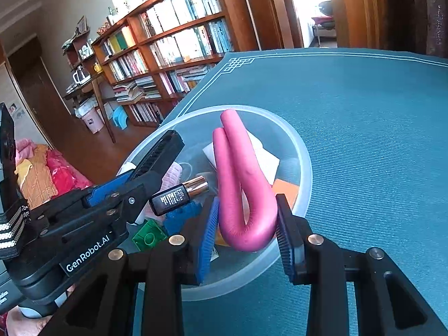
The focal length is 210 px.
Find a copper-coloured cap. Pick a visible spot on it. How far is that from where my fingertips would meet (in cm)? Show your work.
Where the fingertips would meet: at (245, 204), depth ≈ 12.9 cm
Copper-coloured cap: at (196, 185), depth ≈ 18.8 cm
Ahead = object depth - fingertip depth = 18.8 - 12.9 = 5.9 cm
Right of the fingertips ≈ -4.5 cm
Down from the fingertips ≈ -0.1 cm
Total distance = sqrt(ahead^2 + right^2 + down^2) = sqrt(5.9^2 + (-4.5)^2 + (-0.1)^2) = 7.4 cm
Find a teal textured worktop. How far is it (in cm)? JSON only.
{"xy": [398, 158], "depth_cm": 17.2}
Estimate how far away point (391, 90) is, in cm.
24.8
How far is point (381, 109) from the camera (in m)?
0.228
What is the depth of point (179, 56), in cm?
127.0
